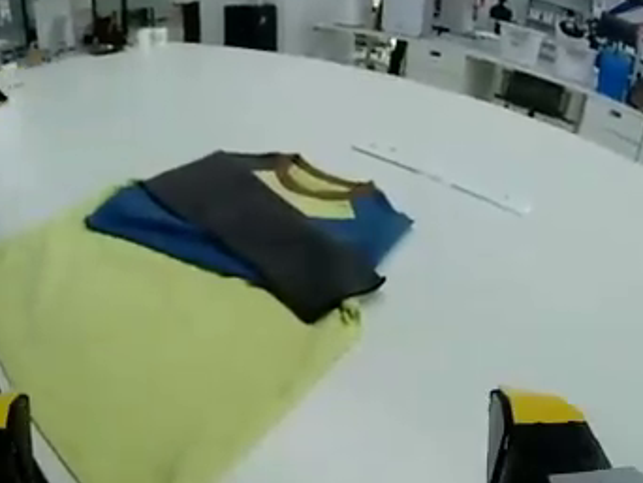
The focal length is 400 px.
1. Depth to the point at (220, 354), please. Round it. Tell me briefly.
The point at (220, 354) sits about 28 cm away.
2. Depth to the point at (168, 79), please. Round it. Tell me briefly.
The point at (168, 79) sits about 97 cm away.
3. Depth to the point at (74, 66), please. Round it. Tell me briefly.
The point at (74, 66) sits about 122 cm away.
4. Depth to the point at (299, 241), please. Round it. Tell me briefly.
The point at (299, 241) sits about 40 cm away.
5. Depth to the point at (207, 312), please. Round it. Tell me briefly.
The point at (207, 312) sits about 32 cm away.
